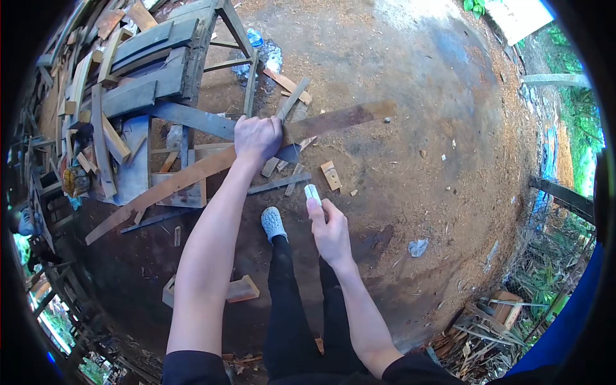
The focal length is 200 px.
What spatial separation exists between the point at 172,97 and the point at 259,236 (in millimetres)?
986

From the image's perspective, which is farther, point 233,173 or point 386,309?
point 386,309

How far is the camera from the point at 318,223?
32.9cm

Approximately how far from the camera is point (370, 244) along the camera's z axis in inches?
50.81

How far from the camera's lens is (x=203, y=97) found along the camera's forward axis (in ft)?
3.077

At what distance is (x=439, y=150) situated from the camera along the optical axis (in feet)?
3.795

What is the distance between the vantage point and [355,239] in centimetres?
128.4

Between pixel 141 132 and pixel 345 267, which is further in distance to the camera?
pixel 141 132

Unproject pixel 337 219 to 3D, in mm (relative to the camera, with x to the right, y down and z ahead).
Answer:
(51, 40, 351)

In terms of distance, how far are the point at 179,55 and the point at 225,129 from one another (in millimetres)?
264

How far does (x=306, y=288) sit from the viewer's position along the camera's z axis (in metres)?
1.277

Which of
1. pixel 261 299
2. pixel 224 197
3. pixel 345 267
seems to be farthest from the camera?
pixel 261 299

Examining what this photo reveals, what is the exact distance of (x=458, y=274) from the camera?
1568 millimetres

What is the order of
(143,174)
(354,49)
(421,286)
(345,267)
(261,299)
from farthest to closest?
(421,286), (261,299), (354,49), (143,174), (345,267)

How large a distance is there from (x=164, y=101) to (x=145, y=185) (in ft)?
0.818

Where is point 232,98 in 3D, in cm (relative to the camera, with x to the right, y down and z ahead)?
(-42.8, -55.5, 94.7)

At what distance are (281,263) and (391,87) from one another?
1.187 m

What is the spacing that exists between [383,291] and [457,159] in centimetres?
123.0

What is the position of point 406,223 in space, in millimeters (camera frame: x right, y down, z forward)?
(703, 188, 1288)

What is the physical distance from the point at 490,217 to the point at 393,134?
1.593 metres

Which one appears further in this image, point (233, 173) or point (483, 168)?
point (483, 168)

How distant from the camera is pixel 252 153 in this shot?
36.8 cm

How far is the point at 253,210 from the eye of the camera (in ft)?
3.827
